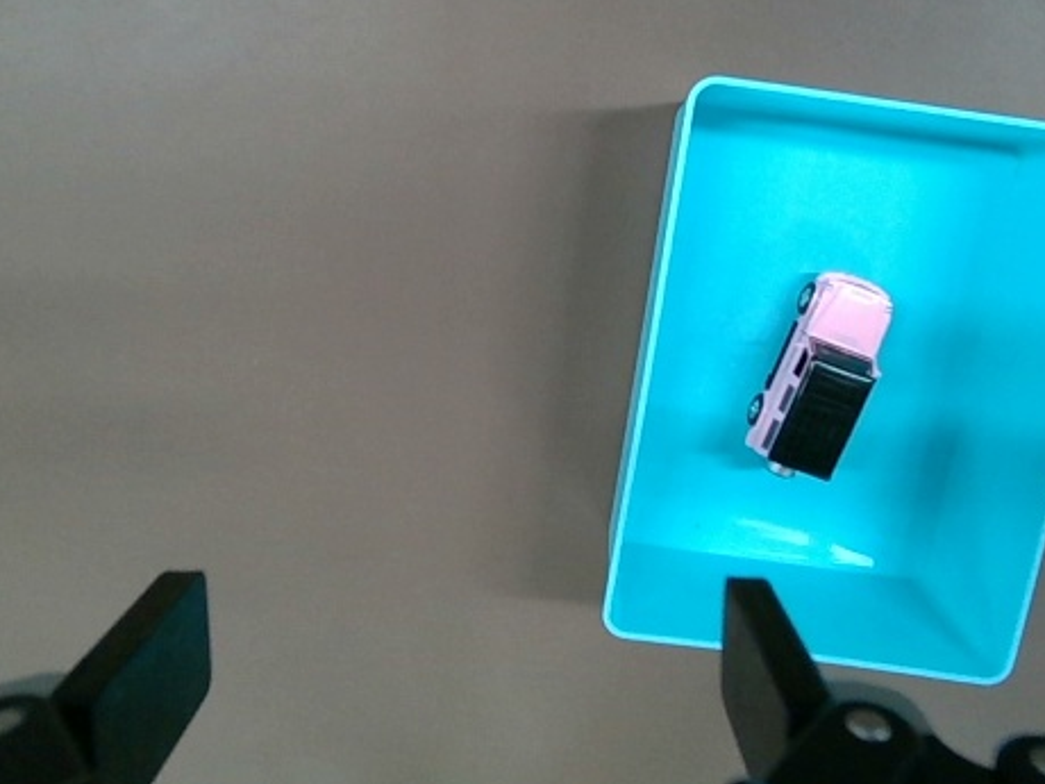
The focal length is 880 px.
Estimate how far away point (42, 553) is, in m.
0.614
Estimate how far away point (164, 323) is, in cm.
58.4
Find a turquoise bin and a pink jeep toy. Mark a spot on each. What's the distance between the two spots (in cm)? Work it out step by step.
Turquoise bin: pixel (984, 217), depth ≈ 56.0 cm
Pink jeep toy: pixel (816, 387), depth ≈ 52.8 cm
Gap across the image ≈ 15.8 cm
Depth gap = 56.0 - 52.8 = 3.2 cm
Distance = √(gap across the image² + depth gap²) = √(15.8² + 3.2²) = 16.1 cm
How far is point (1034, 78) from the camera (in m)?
0.546
